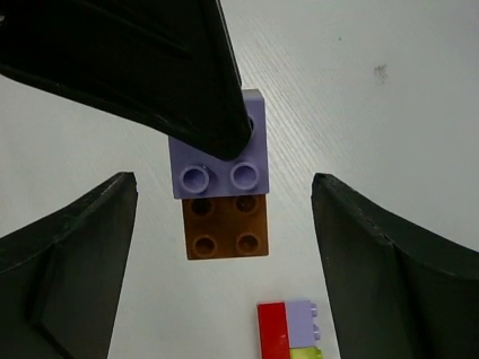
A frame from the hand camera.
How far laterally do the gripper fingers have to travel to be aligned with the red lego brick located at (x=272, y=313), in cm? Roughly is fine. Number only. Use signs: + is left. -4
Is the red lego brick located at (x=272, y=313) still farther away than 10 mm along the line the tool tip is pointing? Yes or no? Yes
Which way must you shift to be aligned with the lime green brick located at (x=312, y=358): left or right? right
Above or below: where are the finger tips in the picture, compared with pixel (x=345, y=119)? Below
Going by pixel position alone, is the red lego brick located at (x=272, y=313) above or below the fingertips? Below
